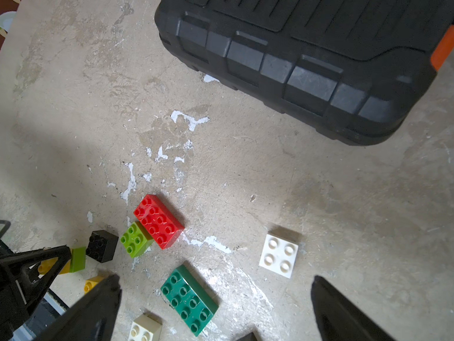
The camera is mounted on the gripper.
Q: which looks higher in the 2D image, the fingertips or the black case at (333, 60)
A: the black case at (333, 60)
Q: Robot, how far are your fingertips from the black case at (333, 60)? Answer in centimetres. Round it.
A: 18 cm
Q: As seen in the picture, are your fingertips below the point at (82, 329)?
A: no
